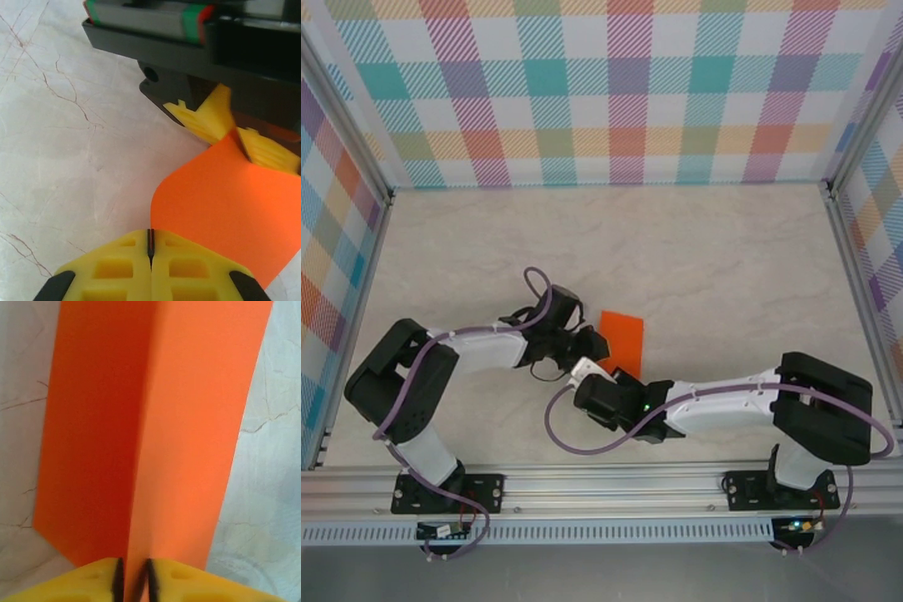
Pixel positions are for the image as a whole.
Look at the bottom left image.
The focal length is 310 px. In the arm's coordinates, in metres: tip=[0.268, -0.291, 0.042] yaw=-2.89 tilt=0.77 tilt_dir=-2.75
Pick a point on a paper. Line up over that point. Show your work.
Paper: at (153, 406)
Where the gripper would land: (135, 573)
Offset right in the image ≈ 0.009 m
Offset up in the image ≈ 0.048 m
Image right, in the arm's axes = (cos(yaw), sin(yaw)) = (cos(-2.89), sin(-2.89)) = (-0.969, -0.249)
Image up, in the arm's axes = (-sin(yaw), cos(yaw)) = (0.249, -0.969)
Move = offset right × image right + offset up × image up = 0.009 × (-0.969, -0.249) + 0.048 × (0.249, -0.969) = (0.003, -0.049) m
Goal = tip + move = (0.268, -0.291) + (0.003, -0.049) = (0.271, -0.340) m
Distance to move = √(0.003² + (-0.049)²) = 0.049 m
Lined up already (within 0.02 m)? 0.049 ≥ 0.02, so no
